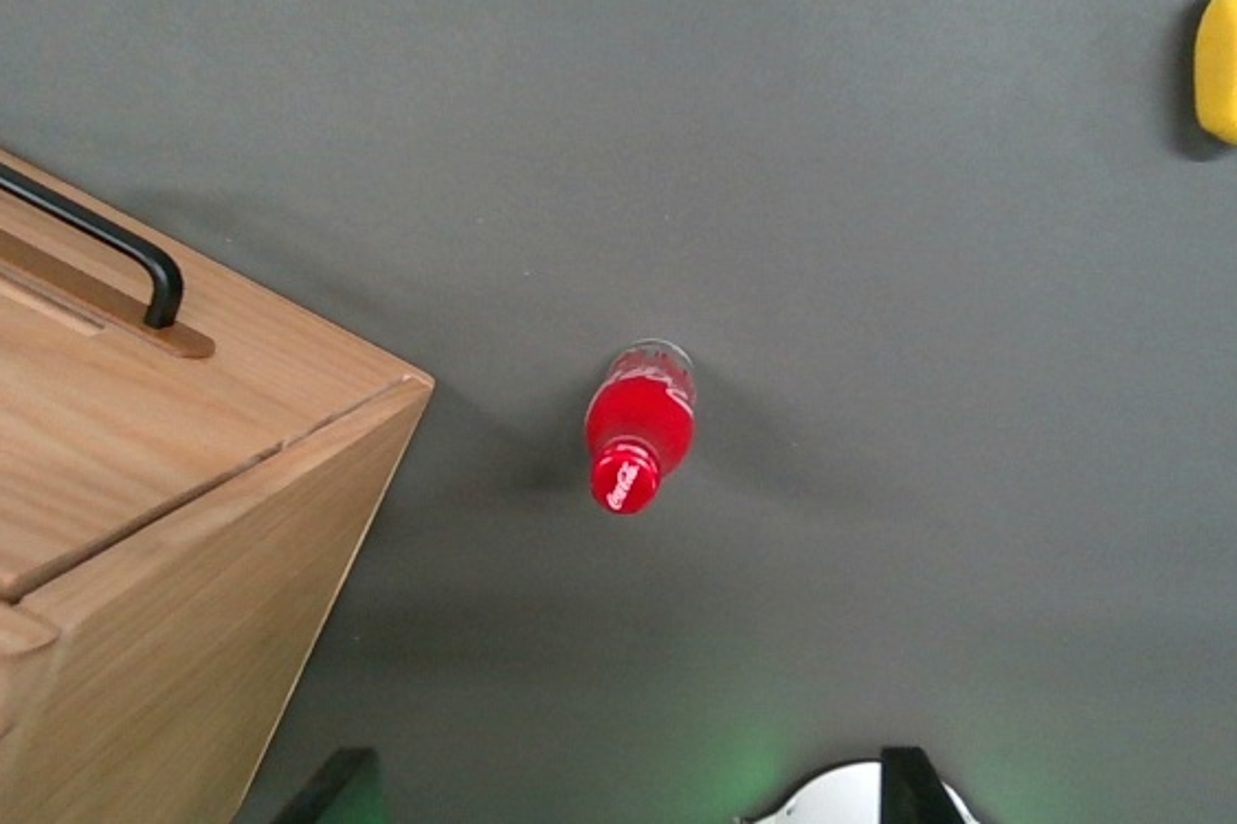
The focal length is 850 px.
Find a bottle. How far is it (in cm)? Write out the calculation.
Location: (642, 407)
Opposite edges: (585, 427), (693, 427)
Span in pixels = 693 - 585 = 108 px
Real span ≈ 5.1 cm
Depth = focal length * real span / span in pixels = 850 * 5.1 / 108 = 40.1 cm
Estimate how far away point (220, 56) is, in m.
0.46
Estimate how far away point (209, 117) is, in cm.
46.7
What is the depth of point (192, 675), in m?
0.32
